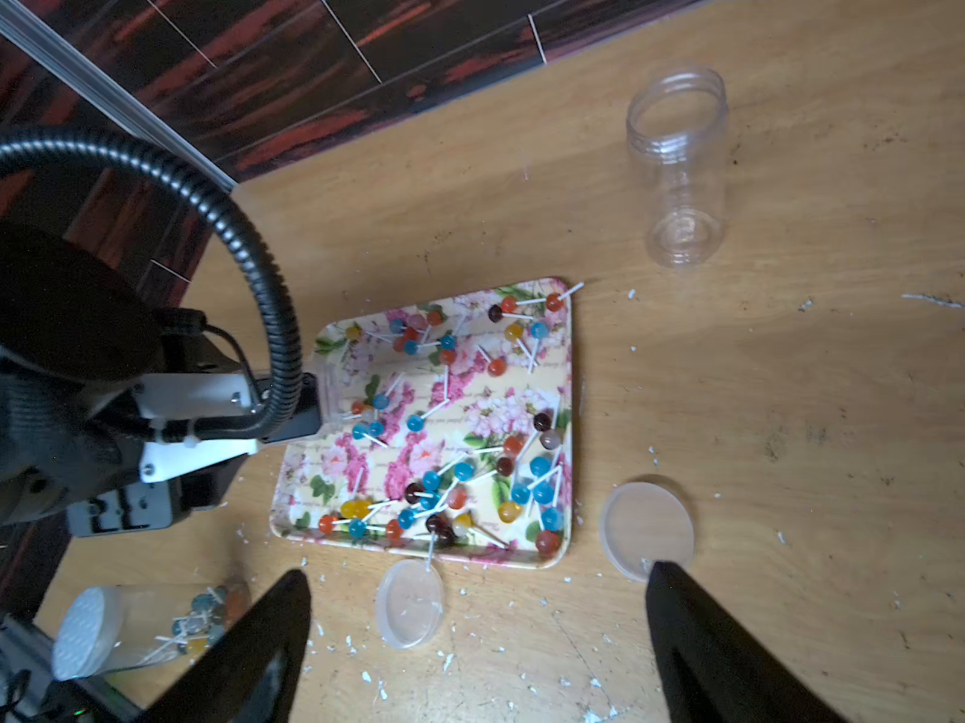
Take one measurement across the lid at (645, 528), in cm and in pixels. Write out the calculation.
Physical size ≈ 5.6 cm
Opposite edges: (602, 545), (689, 512)
Size in the image = √((689 - 602)² + (545 - 512)²) = 93 px
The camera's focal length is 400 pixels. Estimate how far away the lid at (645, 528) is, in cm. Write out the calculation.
Distance from the camera = focal length · physical size / size in the image = 400 · 5.6 / 93 = 24.1 cm
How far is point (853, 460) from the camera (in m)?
0.224
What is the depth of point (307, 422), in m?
0.224
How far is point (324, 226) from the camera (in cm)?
58.3
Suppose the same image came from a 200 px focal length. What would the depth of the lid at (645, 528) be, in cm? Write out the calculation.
Distance from the camera = focal length · physical size / size in the image = 200 · 5.6 / 93 = 12.0 cm
